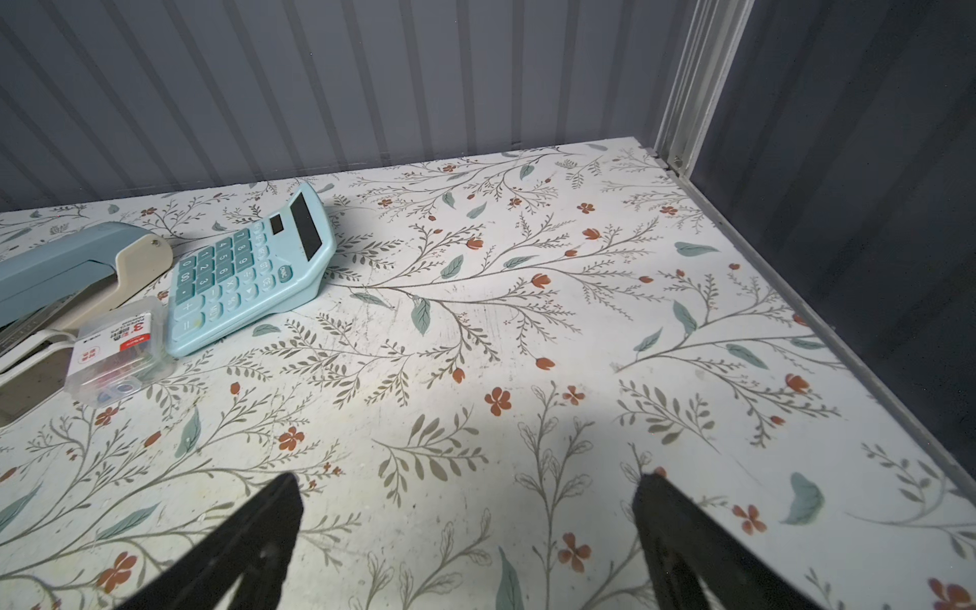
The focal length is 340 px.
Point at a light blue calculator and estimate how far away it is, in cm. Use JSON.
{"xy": [252, 276], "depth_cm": 27.7}
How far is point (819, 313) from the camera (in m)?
0.288
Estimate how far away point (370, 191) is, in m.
0.398
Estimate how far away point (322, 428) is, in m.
0.210
